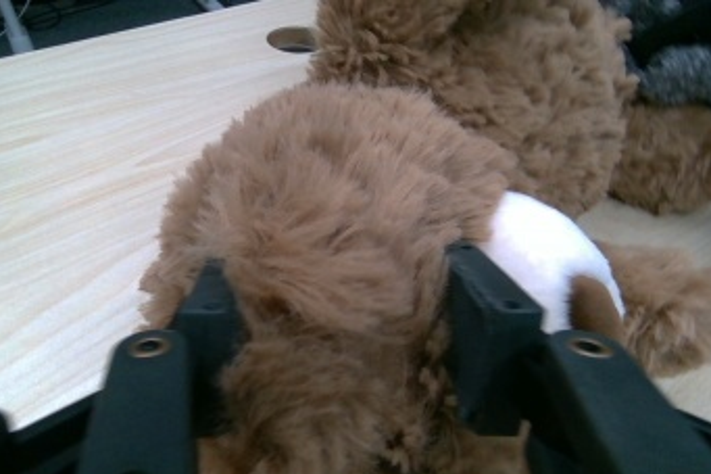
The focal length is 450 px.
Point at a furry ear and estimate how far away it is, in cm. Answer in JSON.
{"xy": [682, 303], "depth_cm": 14.5}
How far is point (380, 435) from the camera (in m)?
0.083
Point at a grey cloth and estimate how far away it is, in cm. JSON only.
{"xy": [693, 74], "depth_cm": 20.7}
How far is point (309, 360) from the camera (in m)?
0.081
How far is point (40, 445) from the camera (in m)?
0.063
